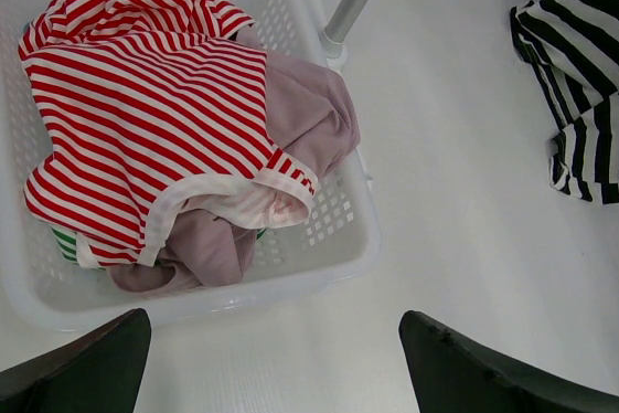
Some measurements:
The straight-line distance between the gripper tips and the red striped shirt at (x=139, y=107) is 19.1 centimeters.
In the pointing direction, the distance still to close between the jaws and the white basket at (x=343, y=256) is 14.9 centimeters.
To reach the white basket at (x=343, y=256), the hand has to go right.
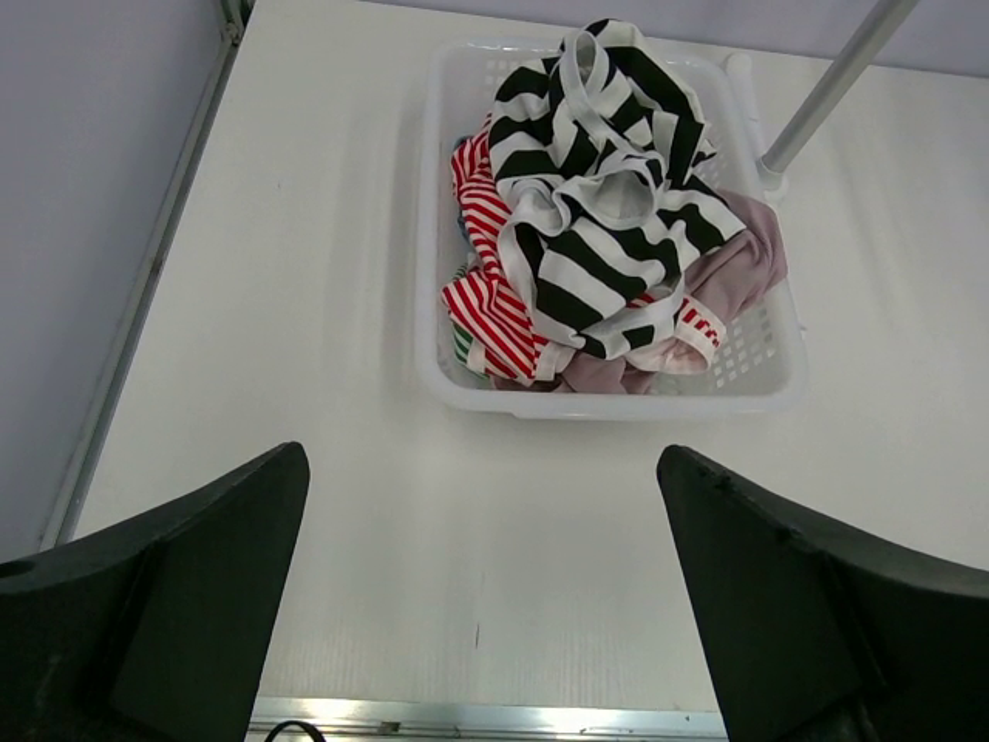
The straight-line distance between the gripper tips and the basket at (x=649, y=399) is 25.5 centimeters.
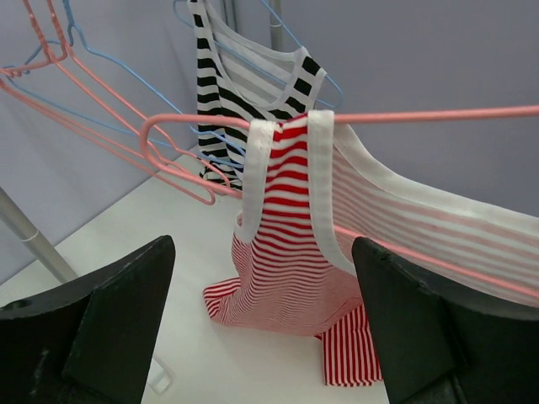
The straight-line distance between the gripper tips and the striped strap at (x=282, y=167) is 4.0 centimeters.
